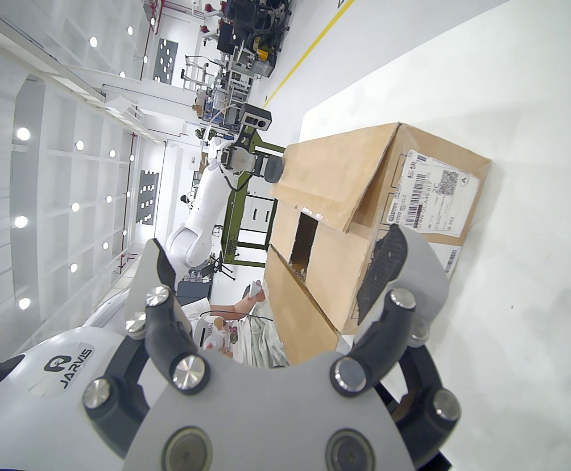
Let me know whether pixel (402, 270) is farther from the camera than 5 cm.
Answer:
Yep
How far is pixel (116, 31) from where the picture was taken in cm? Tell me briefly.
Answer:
The scene depth at pixel (116, 31) is 451.1 cm.
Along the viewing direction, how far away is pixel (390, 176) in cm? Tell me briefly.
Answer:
The camera sees pixel (390, 176) at a depth of 20.8 cm.
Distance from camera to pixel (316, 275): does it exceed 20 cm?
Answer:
Yep
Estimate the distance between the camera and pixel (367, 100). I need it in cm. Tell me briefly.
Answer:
The camera's distance to pixel (367, 100) comes out to 48.3 cm.
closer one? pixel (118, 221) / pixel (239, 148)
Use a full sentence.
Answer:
Comparing pixel (118, 221) and pixel (239, 148), the smaller distance from the camera belongs to pixel (239, 148).
